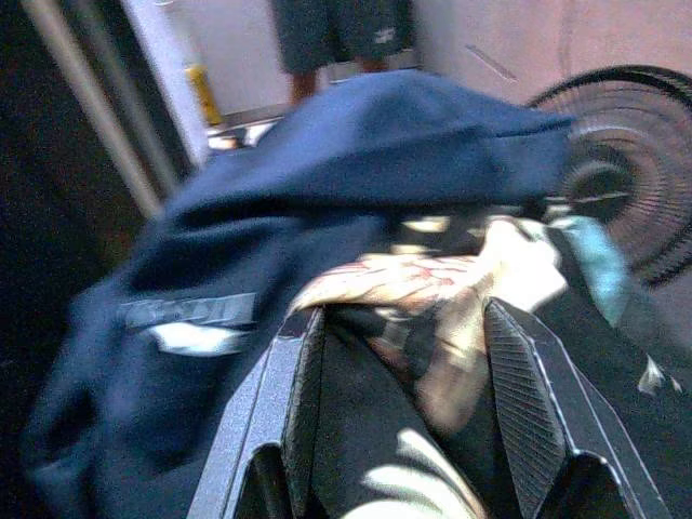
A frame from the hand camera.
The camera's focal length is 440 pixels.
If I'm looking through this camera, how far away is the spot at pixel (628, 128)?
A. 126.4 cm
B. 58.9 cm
B
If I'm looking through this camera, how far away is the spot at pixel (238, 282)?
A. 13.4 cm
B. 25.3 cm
A
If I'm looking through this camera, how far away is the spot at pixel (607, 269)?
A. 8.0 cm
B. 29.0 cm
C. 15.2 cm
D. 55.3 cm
C
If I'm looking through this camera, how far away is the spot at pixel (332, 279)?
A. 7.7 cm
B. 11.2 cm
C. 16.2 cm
B
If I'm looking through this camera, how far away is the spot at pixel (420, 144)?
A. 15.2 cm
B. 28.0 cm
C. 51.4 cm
A
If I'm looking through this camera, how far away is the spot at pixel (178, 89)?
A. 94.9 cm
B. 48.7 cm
A
